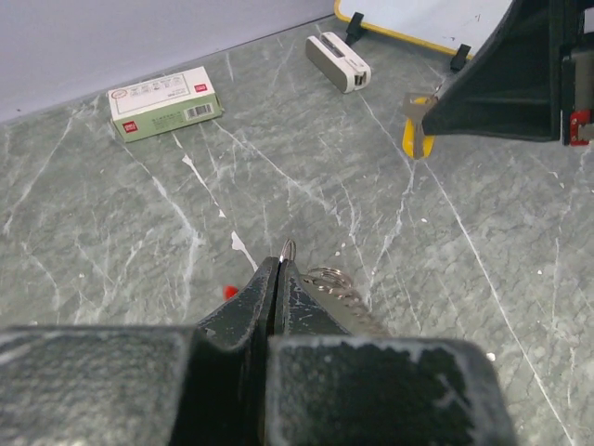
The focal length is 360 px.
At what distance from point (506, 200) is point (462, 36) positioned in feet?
0.781

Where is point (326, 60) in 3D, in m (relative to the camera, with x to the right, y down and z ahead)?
(0.038, -0.207, 0.456)

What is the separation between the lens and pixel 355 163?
38.7 centimetres

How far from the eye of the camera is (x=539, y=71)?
0.603 feet

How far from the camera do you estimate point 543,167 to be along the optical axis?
1.269 feet

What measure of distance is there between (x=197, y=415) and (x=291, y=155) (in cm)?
36.3

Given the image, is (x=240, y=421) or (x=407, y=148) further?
(x=407, y=148)

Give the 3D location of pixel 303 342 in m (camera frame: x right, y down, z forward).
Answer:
(0.001, 0.011, 0.034)

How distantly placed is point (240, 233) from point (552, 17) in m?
0.262

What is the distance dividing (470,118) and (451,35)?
1.030 ft

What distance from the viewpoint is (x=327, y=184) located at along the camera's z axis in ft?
1.217

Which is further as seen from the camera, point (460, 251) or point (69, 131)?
point (69, 131)

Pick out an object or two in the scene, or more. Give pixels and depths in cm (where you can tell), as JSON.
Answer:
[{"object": "keyring", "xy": [334, 283]}, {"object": "yellow key", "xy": [417, 138], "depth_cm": 25.7}]

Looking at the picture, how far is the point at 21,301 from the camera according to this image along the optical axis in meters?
0.298

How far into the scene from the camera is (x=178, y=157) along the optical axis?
0.390 m

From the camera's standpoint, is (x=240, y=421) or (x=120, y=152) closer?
(x=240, y=421)

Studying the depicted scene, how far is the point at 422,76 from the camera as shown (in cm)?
47.5

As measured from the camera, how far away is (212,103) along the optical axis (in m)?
0.402
